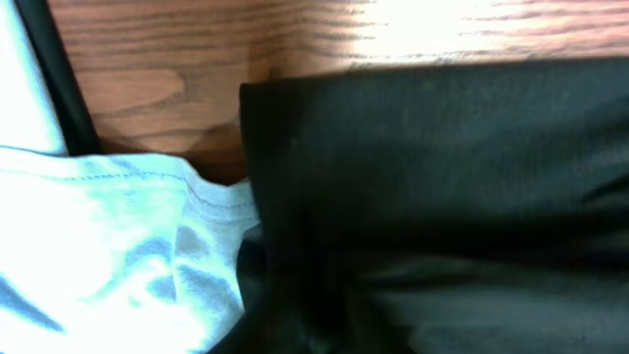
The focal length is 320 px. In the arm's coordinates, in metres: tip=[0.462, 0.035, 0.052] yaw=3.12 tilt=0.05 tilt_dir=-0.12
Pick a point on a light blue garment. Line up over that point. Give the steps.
Light blue garment: at (123, 230)
Going straight down, the gripper lands at: (318, 208)
Error right in the image ≈ -0.088 m
Error up in the image ≈ -0.012 m
Image right, in the arm's axes = (cos(yaw), sin(yaw)) = (cos(3.12), sin(3.12)) = (-1.000, 0.022)
Image up, in the arm's axes = (-sin(yaw), cos(yaw)) = (-0.022, -1.000)
Move = error right × image right + error up × image up = -0.088 × (-1.000, 0.022) + (-0.012) × (-0.022, -1.000) = (0.088, 0.010) m
Goal = tip + move = (0.462, 0.035) + (0.088, 0.010) = (0.550, 0.045) m
Distance to move = √(0.088² + 0.010²) = 0.089 m
Already lined up (within 0.02 m)? 0.089 ≥ 0.02, so no
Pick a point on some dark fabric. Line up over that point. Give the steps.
Dark fabric: at (73, 114)
Going straight down, the gripper lands at: (318, 208)
Error right in the image ≈ -0.100 m
Error up in the image ≈ 0.039 m
Image right, in the arm's axes = (cos(yaw), sin(yaw)) = (cos(3.12), sin(3.12)) = (-1.000, 0.022)
Image up, in the arm's axes = (-sin(yaw), cos(yaw)) = (-0.022, -1.000)
Move = error right × image right + error up × image up = -0.100 × (-1.000, 0.022) + 0.039 × (-0.022, -1.000) = (0.099, -0.041) m
Goal = tip + move = (0.462, 0.035) + (0.099, -0.041) = (0.561, -0.006) m
Distance to move = √(0.099² + (-0.041)²) = 0.107 m
Already lined up (within 0.02 m)? 0.107 ≥ 0.02, so no
